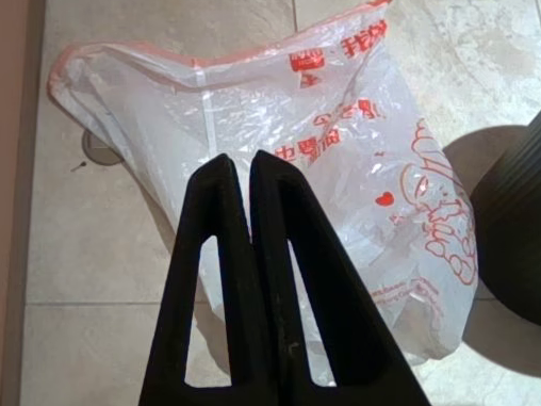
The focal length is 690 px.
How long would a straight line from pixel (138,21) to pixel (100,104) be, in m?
0.151 m
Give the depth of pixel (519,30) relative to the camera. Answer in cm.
92.1 cm
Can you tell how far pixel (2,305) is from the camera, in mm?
580 mm
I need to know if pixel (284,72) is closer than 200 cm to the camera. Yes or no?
yes
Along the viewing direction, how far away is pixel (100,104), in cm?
73.5 cm
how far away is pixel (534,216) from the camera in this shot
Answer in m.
0.611 m
